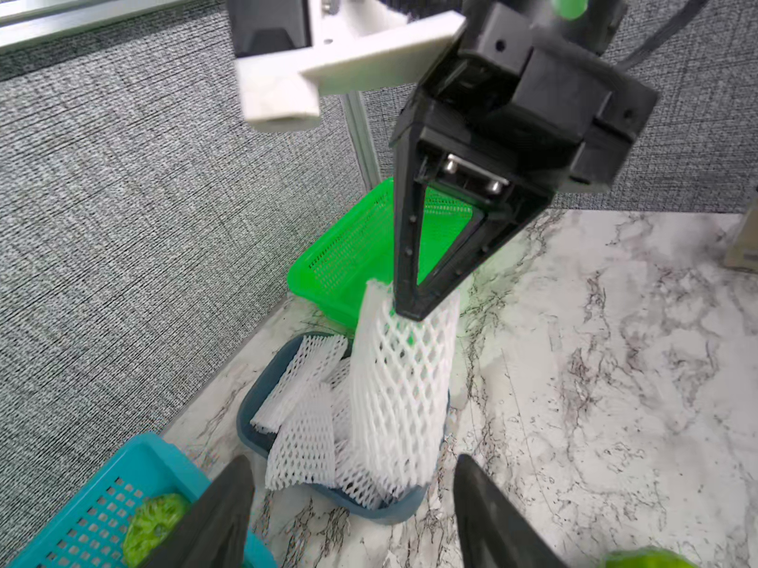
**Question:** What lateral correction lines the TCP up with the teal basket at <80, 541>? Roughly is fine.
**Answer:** Around 11 inches left.

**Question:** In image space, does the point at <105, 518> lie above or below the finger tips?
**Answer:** The point at <105, 518> appears below the finger tips in the image.

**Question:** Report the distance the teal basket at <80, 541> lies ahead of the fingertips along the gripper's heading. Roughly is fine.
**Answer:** The teal basket at <80, 541> is 5 inches ahead.

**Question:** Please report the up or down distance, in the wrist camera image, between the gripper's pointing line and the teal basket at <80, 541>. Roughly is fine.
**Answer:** That's 11 inches down, gripper frame.

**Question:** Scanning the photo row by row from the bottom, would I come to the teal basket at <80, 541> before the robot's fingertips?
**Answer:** Yes.

